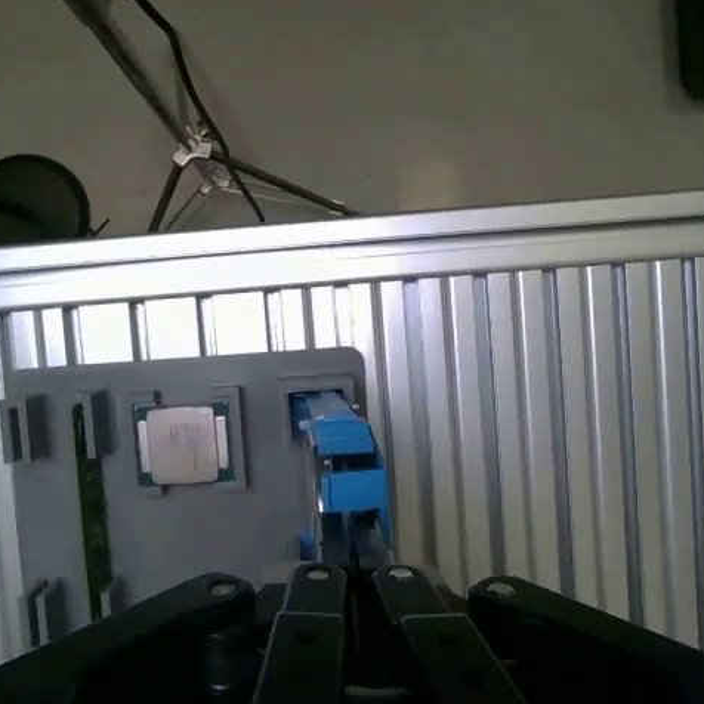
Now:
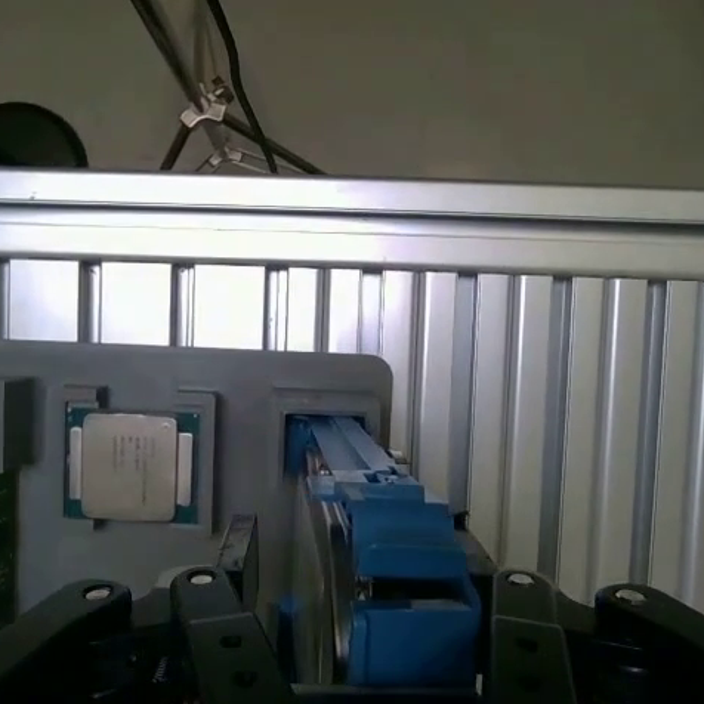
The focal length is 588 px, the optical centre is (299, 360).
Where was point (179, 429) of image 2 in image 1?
[215, 414]
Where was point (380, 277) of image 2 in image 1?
[347, 289]
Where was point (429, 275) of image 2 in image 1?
[383, 284]
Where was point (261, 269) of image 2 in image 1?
[260, 293]
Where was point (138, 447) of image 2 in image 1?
[187, 430]
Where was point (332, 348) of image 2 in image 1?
[318, 344]
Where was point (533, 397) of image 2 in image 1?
[468, 363]
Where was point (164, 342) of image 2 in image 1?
[196, 353]
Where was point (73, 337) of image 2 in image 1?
[129, 357]
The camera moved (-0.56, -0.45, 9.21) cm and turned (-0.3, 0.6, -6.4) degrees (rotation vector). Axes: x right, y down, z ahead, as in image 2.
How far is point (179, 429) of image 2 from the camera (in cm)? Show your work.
Match in image 1: (215, 414)
Lens distortion: small
Corrected for the turn = (215, 414) rotated by (0.3, -0.6, 6.4) degrees = (203, 401)
Parallax in y = 401 - 429 = -28 px
Pixels from centre = 401 - 360 = 41 px
Depth = (focal length × move down - pixels from centre × move ahead) / parallax = (588 × (-0.45) - 41 × 9.21) / (-28) = (-264.6 - 377.61) / (-28) = -642.21 / (-28) = 22.9 cm
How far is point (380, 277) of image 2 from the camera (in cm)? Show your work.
Match in image 1: (347, 289)
Lens distortion: small
Corrected for the turn = (347, 289) rotated by (0.3, -0.6, 6.4) degrees = (349, 291)
Parallax in x = 349 - 380 = -31 px
Pixels from centre = 349 - 299 = 50 px
Depth = (focal length × move right - pixels from centre × move ahead) / parallax = (588 × (-0.56) - 50 × 9.21) / (-31) = (-329.28 - 460.5) / (-31) = -789.78 / (-31) = 25.5 cm
